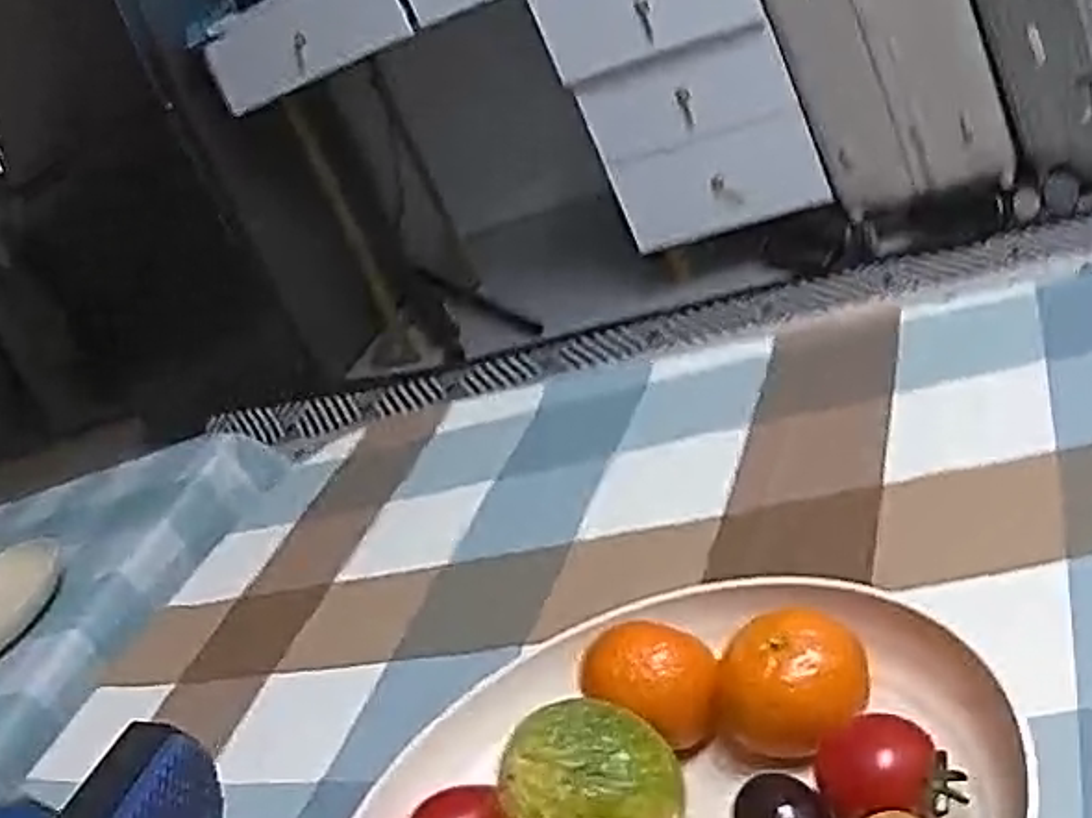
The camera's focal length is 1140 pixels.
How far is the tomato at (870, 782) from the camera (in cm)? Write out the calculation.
Real size ≈ 3.0 cm
Edge pixels: (827, 806), (935, 747)
Size in the image = √((935 - 827)² + (806 - 747)²) = 123 px
Distance from the camera = focal length × real size / size in the image = 1140 × 3.0 / 123 = 27.8 cm
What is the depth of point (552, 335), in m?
2.010
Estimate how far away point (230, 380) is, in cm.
222.6
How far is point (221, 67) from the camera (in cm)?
182.7
